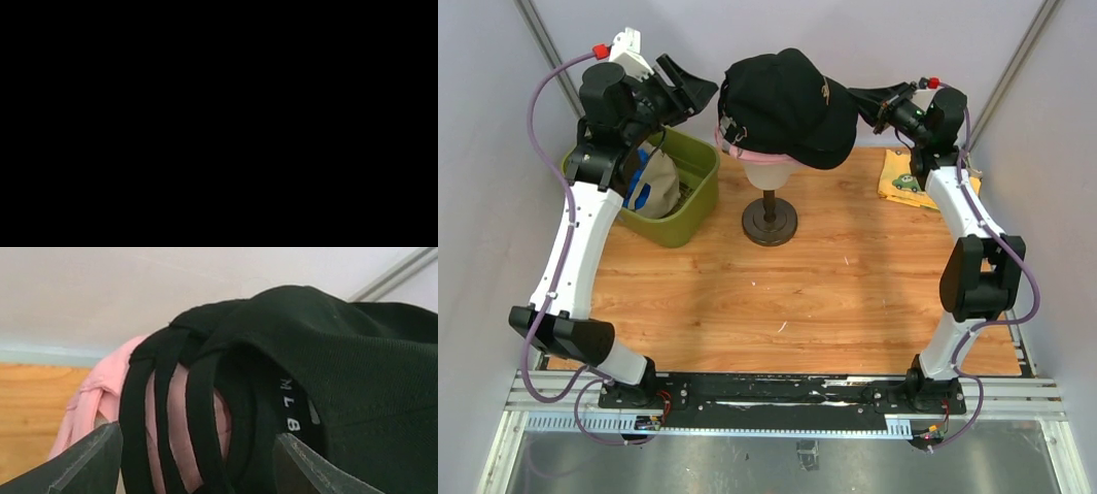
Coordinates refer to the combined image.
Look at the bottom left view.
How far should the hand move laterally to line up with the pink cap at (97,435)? left: 0.029 m
